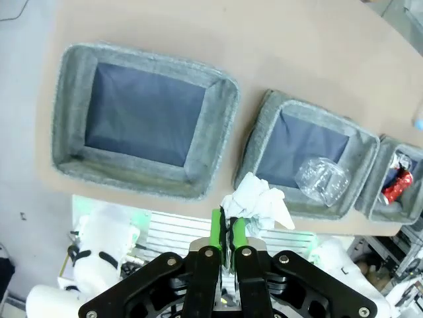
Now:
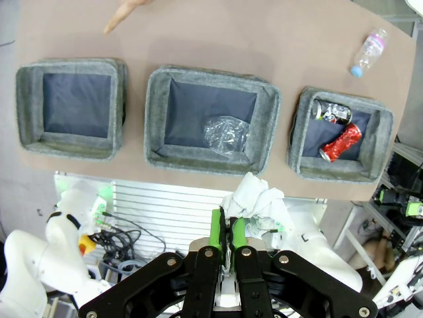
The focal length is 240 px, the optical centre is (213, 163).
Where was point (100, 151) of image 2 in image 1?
[171, 183]
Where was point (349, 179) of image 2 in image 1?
[397, 220]
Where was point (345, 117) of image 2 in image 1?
[407, 166]
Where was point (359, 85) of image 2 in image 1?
[415, 135]
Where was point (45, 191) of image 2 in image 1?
[31, 195]
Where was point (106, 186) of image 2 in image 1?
[143, 214]
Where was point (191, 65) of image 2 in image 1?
[299, 96]
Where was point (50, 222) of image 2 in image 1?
[79, 265]
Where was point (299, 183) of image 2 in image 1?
[353, 222]
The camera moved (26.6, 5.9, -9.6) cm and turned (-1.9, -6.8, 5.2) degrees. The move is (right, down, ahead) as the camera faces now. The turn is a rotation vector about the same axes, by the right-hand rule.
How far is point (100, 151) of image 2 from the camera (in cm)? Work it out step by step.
Match in image 1: (171, 183)
Lens distortion: too large to triangulate
Depth by eye ≈ 55.5 cm
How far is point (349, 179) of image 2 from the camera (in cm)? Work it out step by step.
Match in image 1: (397, 220)
Lens distortion: too large to triangulate
Depth by eye ≈ 60.7 cm
